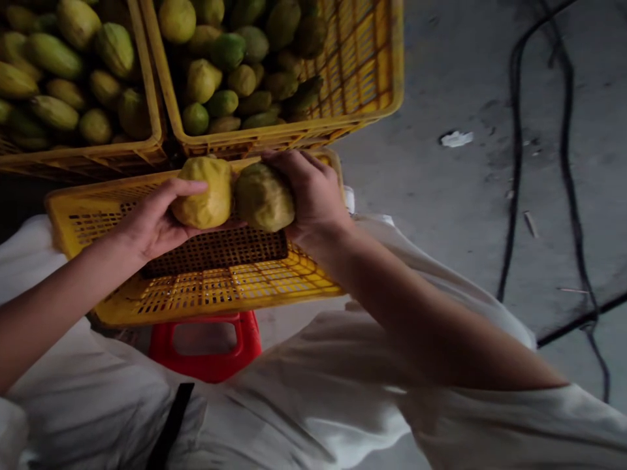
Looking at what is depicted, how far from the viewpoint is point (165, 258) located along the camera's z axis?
1.598 feet

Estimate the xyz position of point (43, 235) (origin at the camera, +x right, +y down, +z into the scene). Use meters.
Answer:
(-0.431, 0.002, 0.187)

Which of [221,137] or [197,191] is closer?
[197,191]

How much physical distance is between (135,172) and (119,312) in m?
0.430

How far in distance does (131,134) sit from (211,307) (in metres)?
0.450

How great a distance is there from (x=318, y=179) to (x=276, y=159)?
40mm

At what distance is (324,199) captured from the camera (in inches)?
7.02

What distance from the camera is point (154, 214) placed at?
131 millimetres

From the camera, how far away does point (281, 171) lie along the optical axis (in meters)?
0.175

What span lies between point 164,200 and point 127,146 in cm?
23.9

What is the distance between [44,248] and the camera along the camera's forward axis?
0.179 meters

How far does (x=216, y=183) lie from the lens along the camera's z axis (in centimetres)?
16.0

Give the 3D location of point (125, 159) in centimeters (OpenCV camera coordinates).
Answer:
(-34.5, -20.9, 29.5)

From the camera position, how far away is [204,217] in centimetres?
16.2

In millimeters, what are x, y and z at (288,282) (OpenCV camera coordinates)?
(-49, 139, 482)

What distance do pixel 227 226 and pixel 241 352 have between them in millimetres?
438

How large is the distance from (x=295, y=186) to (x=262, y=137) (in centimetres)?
22.9

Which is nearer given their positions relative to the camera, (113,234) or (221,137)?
(113,234)

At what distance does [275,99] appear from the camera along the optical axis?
18.29 inches

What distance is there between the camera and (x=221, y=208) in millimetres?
169

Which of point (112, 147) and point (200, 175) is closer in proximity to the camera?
point (200, 175)
